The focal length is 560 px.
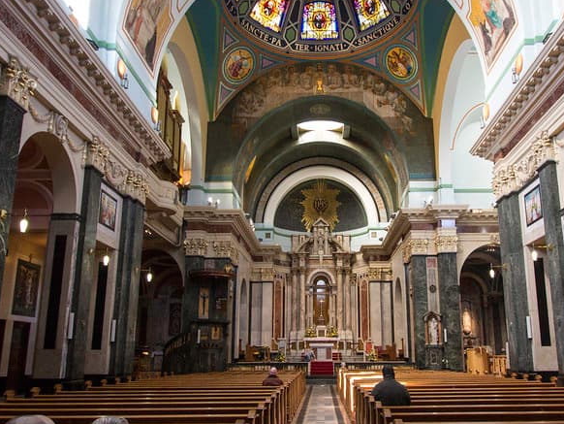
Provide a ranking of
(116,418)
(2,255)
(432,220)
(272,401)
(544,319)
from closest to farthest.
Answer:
(116,418), (272,401), (2,255), (544,319), (432,220)

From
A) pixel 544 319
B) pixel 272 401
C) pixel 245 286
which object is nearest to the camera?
pixel 272 401

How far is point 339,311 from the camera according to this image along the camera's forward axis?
104 feet

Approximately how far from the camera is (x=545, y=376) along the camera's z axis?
11388 mm

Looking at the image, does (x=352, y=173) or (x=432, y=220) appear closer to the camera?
(x=432, y=220)

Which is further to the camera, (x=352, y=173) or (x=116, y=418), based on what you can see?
(x=352, y=173)

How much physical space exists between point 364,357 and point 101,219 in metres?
18.0

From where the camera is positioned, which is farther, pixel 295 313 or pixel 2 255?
pixel 295 313

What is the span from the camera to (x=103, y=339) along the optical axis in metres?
12.5

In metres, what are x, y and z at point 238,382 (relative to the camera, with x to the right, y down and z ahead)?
(-0.86, 3.48, 11.58)

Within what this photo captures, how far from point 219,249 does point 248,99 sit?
643cm

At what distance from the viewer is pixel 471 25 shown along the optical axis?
14.7m

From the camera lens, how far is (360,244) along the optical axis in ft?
107

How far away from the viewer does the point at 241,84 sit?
23.3 meters

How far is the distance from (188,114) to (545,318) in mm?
15485

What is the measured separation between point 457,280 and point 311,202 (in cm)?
1439

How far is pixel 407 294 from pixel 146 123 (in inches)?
538

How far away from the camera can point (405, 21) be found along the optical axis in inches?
851

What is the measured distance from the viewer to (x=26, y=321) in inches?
611

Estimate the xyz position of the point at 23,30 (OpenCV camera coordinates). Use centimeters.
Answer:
(-411, -290, 925)

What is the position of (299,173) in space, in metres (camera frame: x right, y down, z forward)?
(1.09, -2.25, 32.61)

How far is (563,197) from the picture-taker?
411 inches

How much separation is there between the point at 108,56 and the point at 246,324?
729 inches
